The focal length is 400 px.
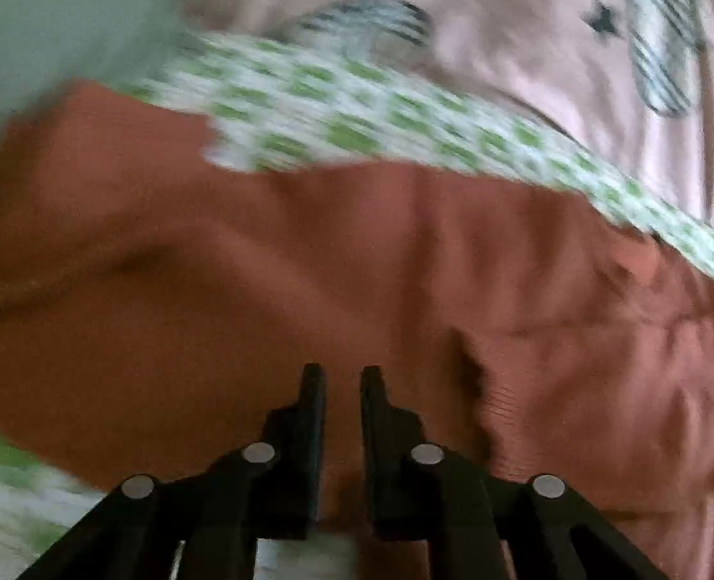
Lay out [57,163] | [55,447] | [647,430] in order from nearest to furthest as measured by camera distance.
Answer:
1. [55,447]
2. [57,163]
3. [647,430]

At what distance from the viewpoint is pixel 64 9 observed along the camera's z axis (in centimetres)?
15.5

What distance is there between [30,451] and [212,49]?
329mm

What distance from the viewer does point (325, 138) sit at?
261 mm

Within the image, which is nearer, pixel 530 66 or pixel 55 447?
pixel 55 447

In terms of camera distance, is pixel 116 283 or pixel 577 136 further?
pixel 577 136

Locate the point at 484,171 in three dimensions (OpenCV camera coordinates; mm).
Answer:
(103, -95, 299)

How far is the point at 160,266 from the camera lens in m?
0.160

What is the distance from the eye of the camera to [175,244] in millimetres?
163

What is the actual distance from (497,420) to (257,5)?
35.7 cm

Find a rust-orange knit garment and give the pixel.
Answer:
(350, 280)

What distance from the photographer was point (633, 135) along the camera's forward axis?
0.347 m

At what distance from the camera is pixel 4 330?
0.124m

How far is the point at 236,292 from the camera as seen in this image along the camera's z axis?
0.165 meters

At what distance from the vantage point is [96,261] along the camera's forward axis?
0.144m

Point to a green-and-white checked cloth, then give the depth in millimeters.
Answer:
(350, 125), 277 millimeters

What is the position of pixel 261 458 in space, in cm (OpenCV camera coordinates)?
(-2.0, 3.6, 7.8)

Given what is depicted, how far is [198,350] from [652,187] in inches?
20.85

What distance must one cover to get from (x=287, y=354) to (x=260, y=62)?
0.258 m
